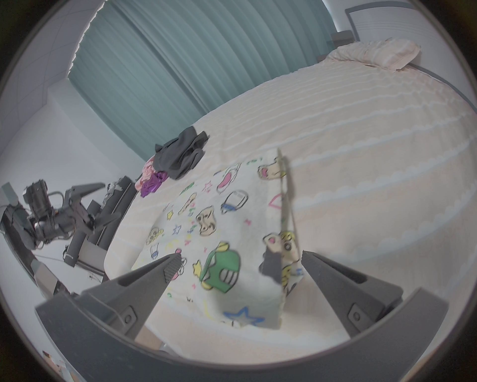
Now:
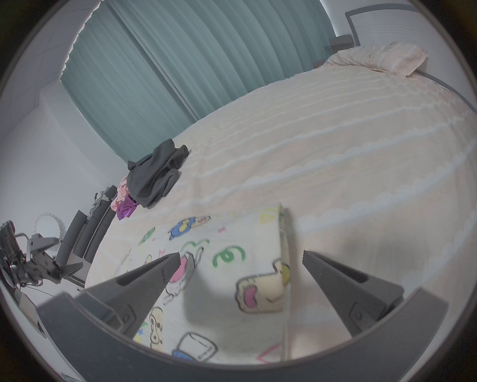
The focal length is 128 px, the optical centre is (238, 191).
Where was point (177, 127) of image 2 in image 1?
[188, 119]
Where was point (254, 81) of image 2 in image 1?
[260, 75]
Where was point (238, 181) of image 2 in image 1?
[254, 148]
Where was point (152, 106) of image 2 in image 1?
[164, 99]
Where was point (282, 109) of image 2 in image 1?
[285, 101]
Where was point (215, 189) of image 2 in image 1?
[237, 155]
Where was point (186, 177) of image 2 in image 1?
[210, 153]
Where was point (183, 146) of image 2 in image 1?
[203, 132]
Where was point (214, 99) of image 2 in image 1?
[223, 92]
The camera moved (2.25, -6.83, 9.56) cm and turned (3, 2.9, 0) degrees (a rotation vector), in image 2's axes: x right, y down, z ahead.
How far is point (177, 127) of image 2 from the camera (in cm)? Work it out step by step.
Same point in image 1: (188, 119)
Lens distortion: too large to triangulate
Depth by eye ≈ 137.5 cm
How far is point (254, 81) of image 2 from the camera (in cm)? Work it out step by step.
Same point in image 1: (260, 75)
Lens distortion: too large to triangulate
Depth by eye ≈ 100.3 cm
